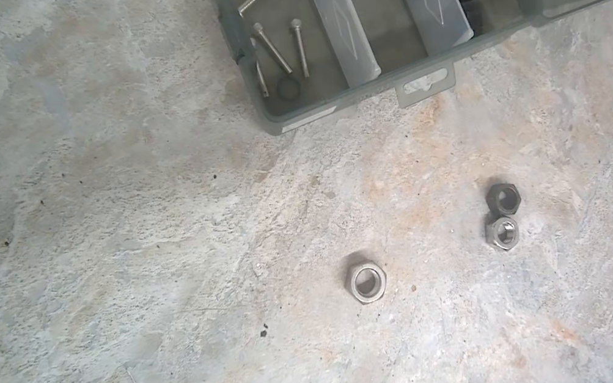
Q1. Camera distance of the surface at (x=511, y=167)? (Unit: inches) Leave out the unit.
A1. 11.3

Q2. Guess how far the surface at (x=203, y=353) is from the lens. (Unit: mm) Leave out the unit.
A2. 255

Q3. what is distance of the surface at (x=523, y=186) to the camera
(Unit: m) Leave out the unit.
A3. 0.288

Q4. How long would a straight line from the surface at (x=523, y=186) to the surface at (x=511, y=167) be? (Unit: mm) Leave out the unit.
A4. 16

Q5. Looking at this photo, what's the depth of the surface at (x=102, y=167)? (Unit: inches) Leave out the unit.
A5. 10.2

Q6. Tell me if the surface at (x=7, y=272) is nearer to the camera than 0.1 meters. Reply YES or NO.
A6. NO

